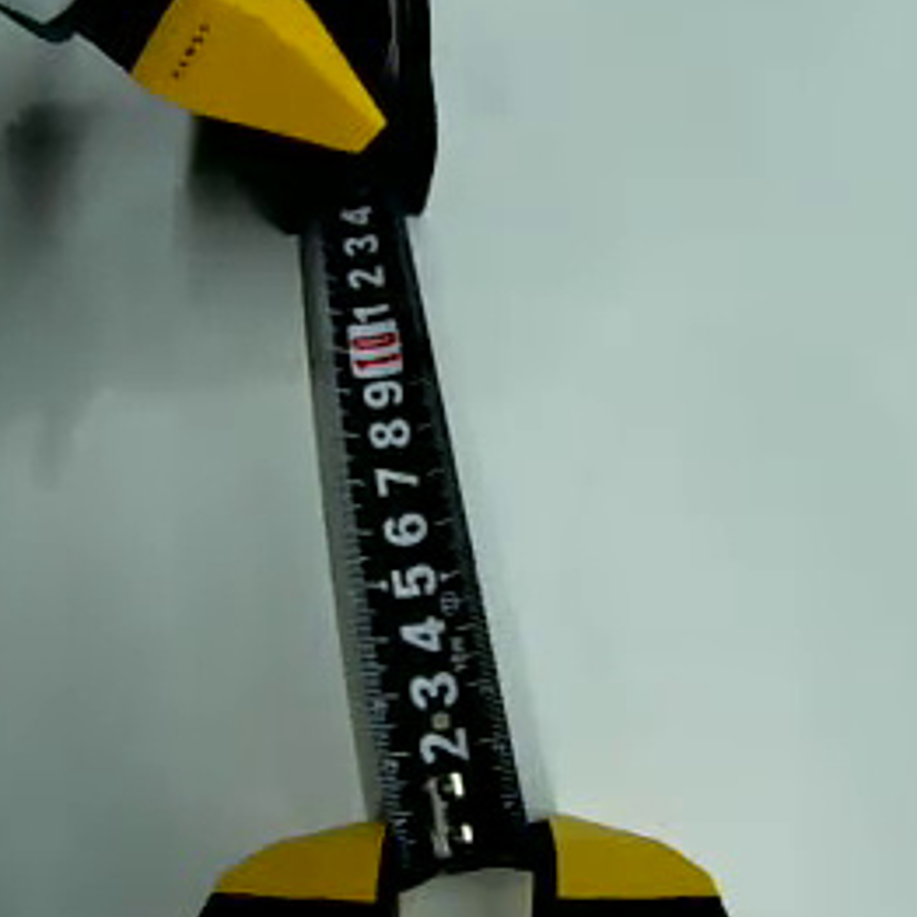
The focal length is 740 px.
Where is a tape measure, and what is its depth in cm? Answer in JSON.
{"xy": [414, 628], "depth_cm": 12.1}
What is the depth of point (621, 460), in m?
0.157
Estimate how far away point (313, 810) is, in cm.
12.8
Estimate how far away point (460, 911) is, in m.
0.120
